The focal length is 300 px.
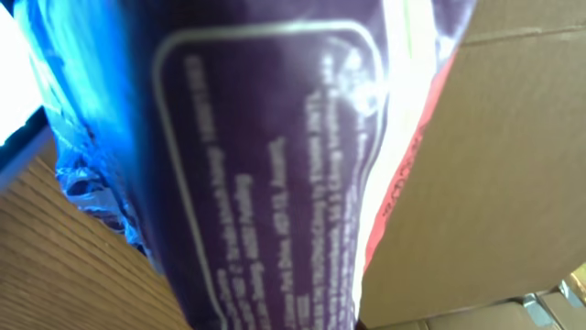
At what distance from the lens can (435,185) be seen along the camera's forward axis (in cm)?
33.9

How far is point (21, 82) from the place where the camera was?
10.1 cm

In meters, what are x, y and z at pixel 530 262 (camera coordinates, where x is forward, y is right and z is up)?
(0.546, 0.446, -0.184)

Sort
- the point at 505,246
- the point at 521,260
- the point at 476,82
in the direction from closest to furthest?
1. the point at 476,82
2. the point at 505,246
3. the point at 521,260

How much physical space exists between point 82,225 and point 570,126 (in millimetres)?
469

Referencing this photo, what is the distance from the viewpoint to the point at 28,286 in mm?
176

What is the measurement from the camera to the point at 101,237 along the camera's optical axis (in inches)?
9.81

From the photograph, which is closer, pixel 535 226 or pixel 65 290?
pixel 65 290

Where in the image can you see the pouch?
(265, 165)

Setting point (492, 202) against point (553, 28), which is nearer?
point (553, 28)

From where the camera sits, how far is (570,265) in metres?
0.593

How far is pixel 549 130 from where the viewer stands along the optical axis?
305mm

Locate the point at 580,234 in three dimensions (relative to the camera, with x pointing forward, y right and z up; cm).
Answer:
(49.4, 48.6, -11.8)

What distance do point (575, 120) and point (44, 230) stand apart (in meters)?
0.475

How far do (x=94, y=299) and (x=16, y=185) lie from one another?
0.339 ft

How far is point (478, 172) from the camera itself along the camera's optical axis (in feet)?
1.100

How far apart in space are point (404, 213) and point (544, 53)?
209mm

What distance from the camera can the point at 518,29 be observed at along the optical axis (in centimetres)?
22.1
